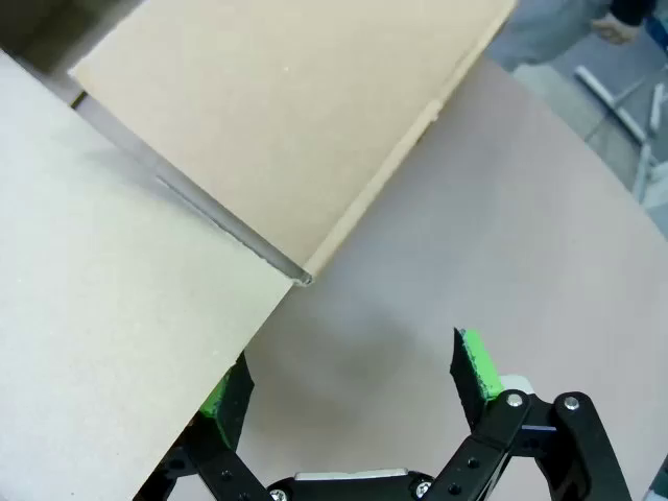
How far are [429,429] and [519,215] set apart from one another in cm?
17.8

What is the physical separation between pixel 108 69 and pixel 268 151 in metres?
0.09

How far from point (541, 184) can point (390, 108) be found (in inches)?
7.72

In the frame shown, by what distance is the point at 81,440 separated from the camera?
9.1 cm

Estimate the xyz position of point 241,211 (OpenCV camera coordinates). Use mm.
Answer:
(-35, -18, 140)

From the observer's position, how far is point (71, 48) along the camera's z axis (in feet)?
0.78

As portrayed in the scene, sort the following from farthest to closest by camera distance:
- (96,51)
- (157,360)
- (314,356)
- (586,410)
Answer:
1. (314,356)
2. (96,51)
3. (157,360)
4. (586,410)

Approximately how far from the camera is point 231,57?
0.15 metres

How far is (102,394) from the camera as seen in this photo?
0.10m

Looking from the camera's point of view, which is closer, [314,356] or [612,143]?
[314,356]

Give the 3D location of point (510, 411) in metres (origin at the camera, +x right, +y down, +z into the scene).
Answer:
(0.049, 0.042, 0.091)

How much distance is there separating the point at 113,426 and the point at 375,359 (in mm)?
185

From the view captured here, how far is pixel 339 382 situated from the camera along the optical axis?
24.8cm

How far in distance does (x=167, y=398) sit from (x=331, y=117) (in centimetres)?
12.2

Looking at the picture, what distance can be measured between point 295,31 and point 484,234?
0.20 m

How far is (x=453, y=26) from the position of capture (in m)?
0.16

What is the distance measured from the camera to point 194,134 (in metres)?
0.14

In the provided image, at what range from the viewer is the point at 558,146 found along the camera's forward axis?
0.29 metres

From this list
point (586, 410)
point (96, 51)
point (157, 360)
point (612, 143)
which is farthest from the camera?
point (612, 143)

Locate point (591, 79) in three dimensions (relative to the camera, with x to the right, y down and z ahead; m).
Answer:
(1.178, -0.819, 1.327)

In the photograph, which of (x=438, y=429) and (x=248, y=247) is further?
(x=438, y=429)

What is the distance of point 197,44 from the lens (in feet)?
0.48

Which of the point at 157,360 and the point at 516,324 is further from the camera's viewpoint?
the point at 516,324
